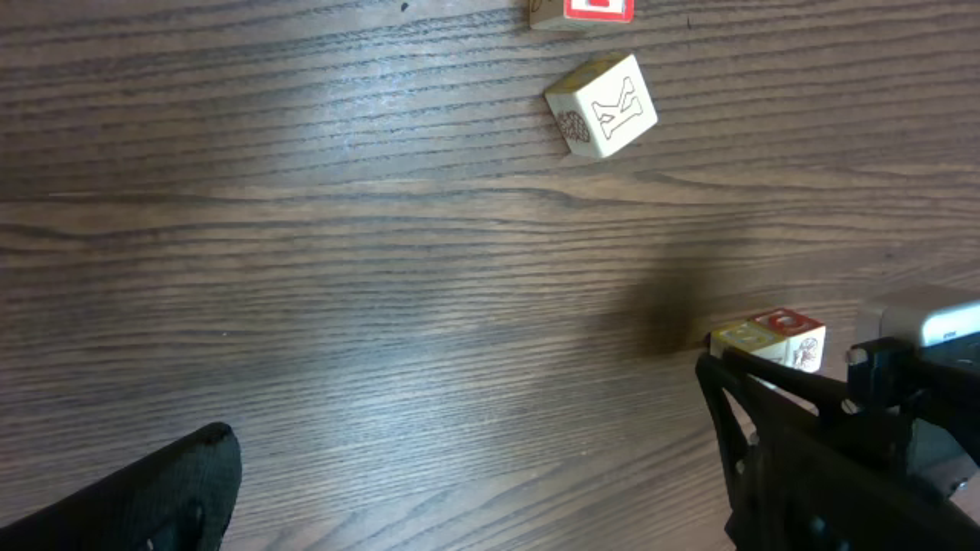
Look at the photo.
[request] Imagine wiping the image blank with a sideways stroke beginning at the right border. Does the pale block at pixel x=801, y=329 vanish ahead of the centre point?
[reply] Yes.
[request] If the small cube at pixel x=601, y=101 were turned to face away from the pale block at pixel x=801, y=329, which way would it face in the image, left or right?
[reply] Left.
[request] In a depth map from this camera where larger values mean farther, would the pale block at pixel x=801, y=329 have a larger value than the small cube at pixel x=601, y=101?
[reply] Yes.
